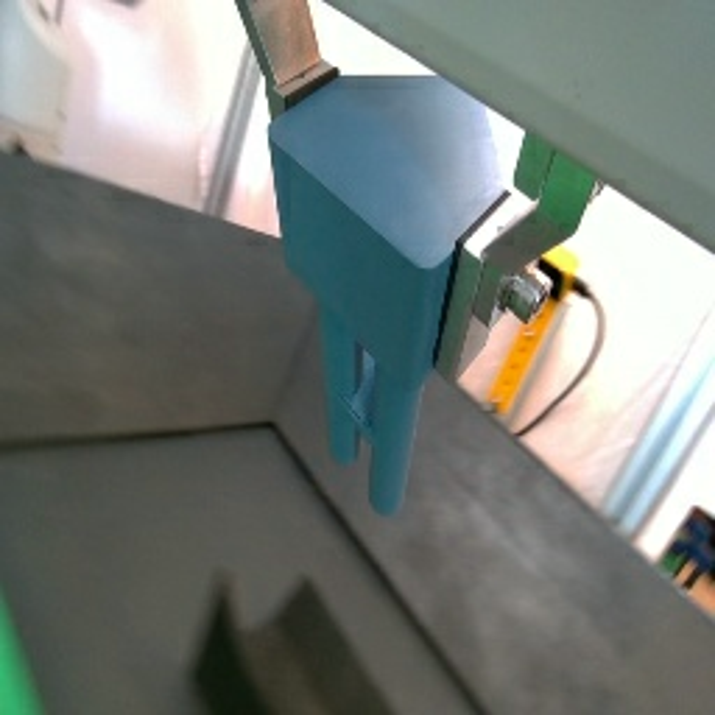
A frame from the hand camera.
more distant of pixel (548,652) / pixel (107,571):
pixel (548,652)
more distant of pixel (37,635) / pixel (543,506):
pixel (543,506)
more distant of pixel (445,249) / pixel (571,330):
pixel (571,330)
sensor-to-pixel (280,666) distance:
13.6 inches
